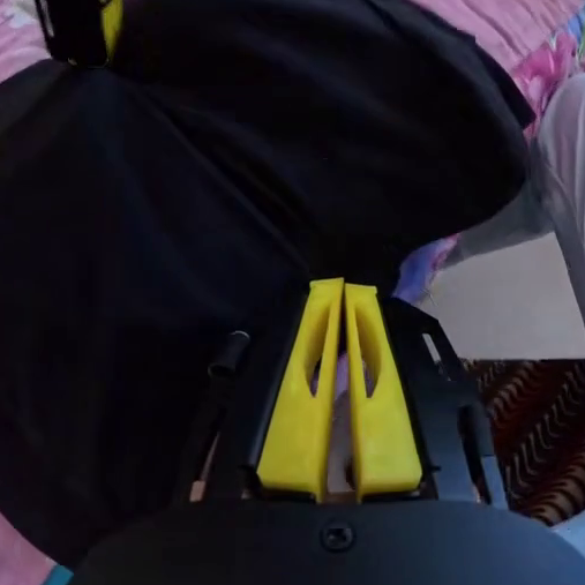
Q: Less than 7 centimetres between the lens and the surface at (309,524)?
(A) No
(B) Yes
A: (B) Yes
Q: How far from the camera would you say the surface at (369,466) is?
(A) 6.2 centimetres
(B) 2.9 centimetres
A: (A) 6.2 centimetres
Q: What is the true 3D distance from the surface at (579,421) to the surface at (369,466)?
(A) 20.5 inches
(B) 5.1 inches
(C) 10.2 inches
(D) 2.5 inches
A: (C) 10.2 inches
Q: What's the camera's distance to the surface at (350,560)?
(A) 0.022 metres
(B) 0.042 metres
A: (B) 0.042 metres
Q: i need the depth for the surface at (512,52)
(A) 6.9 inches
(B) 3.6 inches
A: (A) 6.9 inches
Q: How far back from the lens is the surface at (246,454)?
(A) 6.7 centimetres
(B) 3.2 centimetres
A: (A) 6.7 centimetres
